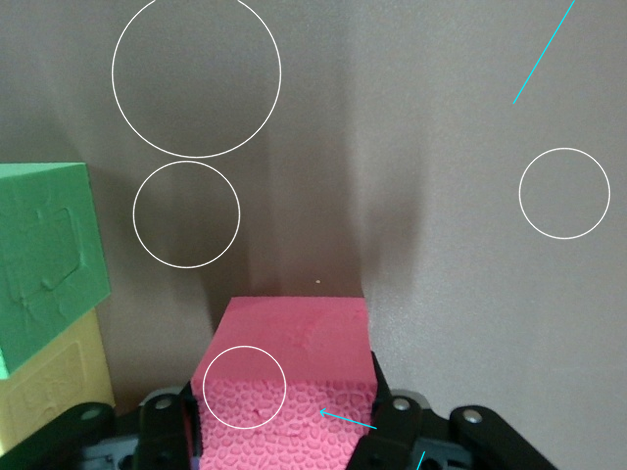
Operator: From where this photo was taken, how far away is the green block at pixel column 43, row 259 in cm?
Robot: 13.0 centimetres
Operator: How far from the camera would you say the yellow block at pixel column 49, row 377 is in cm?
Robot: 14.6 centimetres
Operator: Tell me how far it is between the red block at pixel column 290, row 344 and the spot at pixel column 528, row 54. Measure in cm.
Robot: 13.7 centimetres
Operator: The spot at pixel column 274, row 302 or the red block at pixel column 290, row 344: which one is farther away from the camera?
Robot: The spot at pixel column 274, row 302
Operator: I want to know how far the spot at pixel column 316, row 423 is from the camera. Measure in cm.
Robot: 11.8 centimetres
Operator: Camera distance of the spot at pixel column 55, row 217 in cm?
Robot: 13.7 centimetres
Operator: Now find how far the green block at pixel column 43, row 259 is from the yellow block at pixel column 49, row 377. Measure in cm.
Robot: 5.0 centimetres
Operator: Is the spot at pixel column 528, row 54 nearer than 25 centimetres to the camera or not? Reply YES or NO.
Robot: YES
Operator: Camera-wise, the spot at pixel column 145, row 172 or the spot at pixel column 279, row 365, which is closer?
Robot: The spot at pixel column 279, row 365
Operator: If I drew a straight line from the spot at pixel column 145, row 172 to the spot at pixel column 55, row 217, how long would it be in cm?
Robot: 3.7 centimetres
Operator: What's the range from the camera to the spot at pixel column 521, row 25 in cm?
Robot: 13.6 centimetres
